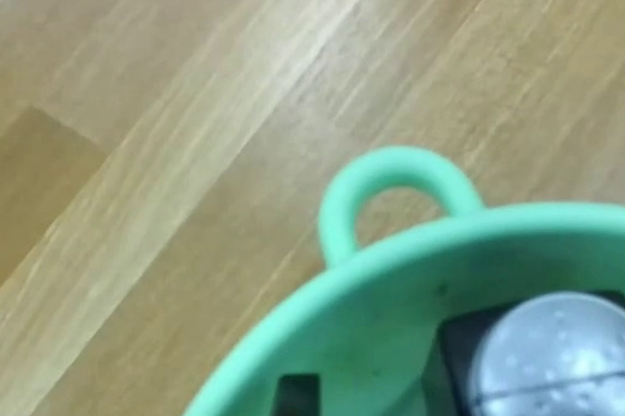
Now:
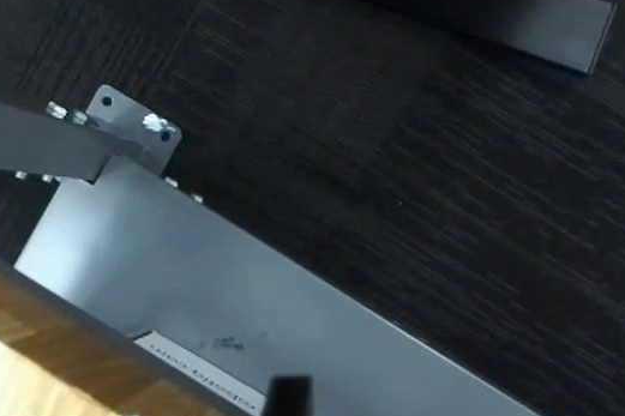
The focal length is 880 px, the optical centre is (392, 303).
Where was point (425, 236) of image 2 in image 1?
hidden
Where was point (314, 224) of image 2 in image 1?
hidden
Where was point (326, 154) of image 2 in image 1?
hidden
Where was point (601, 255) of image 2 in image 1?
out of view
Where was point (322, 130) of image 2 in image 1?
hidden
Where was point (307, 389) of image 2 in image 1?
on the gripper
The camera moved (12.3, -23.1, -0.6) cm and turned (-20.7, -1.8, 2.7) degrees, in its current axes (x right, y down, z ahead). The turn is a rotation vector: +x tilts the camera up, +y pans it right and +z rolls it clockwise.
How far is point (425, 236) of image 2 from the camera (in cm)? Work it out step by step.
Match in image 1: hidden, so can't triangulate
Depth by eye ~ 93.6 cm
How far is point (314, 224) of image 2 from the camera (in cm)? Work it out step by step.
Match in image 1: hidden, so can't triangulate
Depth by eye ~ 94.2 cm
